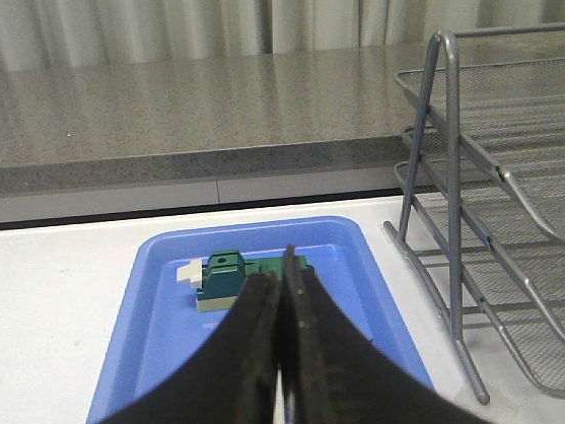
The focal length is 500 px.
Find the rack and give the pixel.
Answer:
[523,273]

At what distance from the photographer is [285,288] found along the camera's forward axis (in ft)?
0.374

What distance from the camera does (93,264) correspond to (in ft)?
2.026

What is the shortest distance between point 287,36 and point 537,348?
0.889m

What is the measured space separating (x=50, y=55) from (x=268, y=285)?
1.254m

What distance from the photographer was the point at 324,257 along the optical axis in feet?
1.953

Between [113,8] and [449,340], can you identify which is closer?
[449,340]

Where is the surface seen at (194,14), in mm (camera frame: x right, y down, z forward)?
(-194, -434, 1079)

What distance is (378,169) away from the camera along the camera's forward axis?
0.703m

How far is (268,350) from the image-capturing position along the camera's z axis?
0.305ft

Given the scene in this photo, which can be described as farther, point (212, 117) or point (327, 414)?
point (212, 117)

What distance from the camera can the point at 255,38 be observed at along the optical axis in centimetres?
112.0

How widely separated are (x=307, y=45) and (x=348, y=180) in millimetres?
561

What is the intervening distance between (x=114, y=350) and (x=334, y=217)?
0.295m

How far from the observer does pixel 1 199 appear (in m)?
0.684

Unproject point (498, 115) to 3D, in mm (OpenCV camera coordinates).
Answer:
(241, -108, 555)

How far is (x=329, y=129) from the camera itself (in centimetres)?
71.0

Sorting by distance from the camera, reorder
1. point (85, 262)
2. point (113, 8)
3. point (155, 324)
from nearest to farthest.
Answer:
point (155, 324) → point (85, 262) → point (113, 8)
